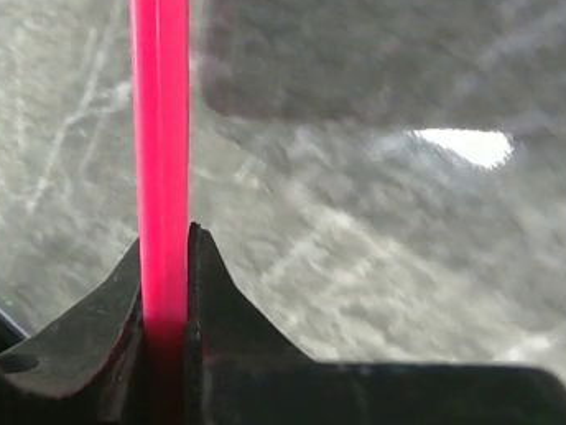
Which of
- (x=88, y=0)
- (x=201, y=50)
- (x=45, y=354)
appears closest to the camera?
(x=45, y=354)

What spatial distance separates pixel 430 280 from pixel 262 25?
15.4 centimetres

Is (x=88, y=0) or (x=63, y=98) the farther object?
(x=63, y=98)

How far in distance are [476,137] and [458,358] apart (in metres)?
0.112

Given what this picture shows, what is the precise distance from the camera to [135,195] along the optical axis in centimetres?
43.1

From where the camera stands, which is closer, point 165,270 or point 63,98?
point 165,270

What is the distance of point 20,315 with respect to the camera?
57.2 cm

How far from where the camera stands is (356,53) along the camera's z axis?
31.0 cm

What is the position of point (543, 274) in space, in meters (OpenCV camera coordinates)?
(0.112, 0.026, 0.298)

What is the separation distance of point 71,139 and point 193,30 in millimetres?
147

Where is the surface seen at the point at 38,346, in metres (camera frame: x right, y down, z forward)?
(-0.030, 0.017, 0.078)

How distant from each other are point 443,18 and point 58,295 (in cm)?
38.4

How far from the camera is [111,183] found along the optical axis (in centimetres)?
44.1

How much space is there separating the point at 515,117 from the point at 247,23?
0.141 meters

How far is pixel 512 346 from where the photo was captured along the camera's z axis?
318 mm

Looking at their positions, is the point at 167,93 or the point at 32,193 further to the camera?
the point at 32,193

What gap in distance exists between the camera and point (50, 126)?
460mm

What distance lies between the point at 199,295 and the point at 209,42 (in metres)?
0.279

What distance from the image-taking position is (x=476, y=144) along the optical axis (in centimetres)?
29.4

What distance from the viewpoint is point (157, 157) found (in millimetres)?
86

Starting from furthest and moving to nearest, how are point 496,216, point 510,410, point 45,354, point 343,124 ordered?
point 343,124
point 496,216
point 45,354
point 510,410

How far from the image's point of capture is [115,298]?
97 millimetres

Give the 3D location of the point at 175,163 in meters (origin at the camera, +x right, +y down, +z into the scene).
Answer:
(-0.015, -0.007, 0.087)
